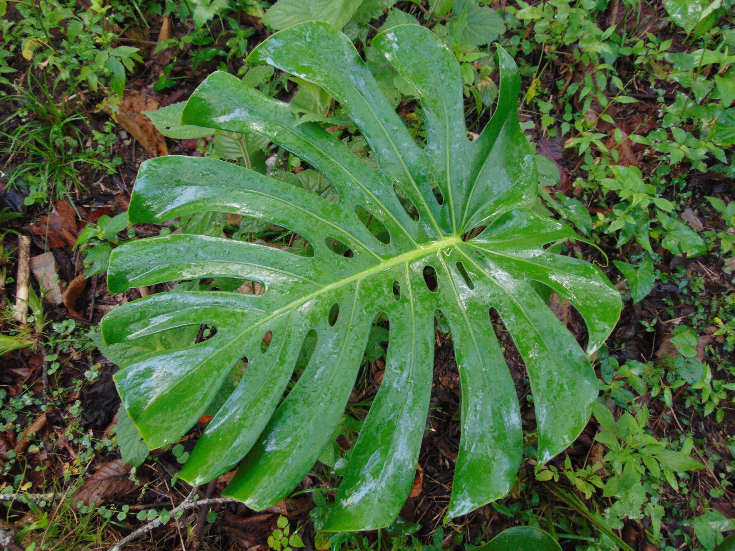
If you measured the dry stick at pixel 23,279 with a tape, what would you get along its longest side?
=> About 4.7 inches
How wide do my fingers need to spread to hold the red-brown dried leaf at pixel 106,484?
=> About 1.6 inches
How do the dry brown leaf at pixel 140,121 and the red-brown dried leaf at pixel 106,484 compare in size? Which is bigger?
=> The dry brown leaf
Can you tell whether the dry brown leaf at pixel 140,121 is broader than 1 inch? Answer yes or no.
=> Yes
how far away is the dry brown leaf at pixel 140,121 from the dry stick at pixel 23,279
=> About 10.5 inches
